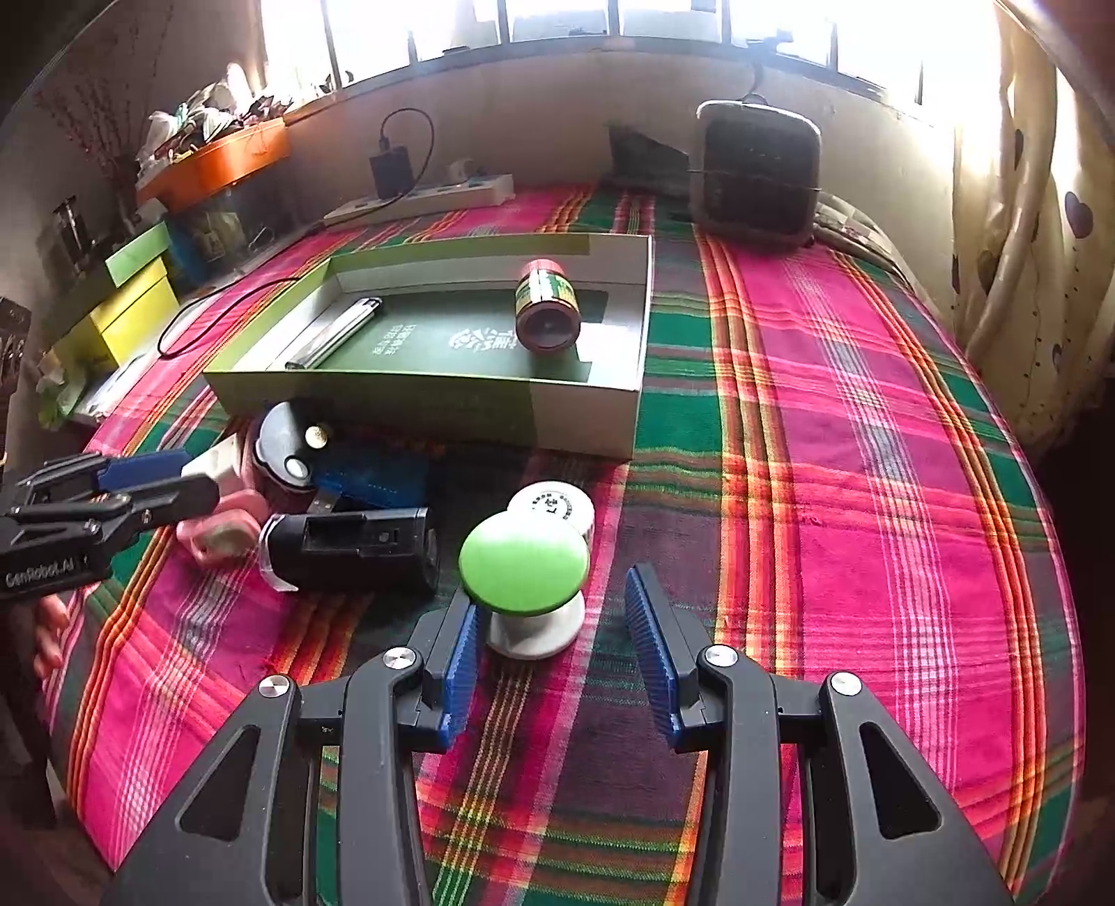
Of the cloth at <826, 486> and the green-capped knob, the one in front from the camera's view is the green-capped knob.
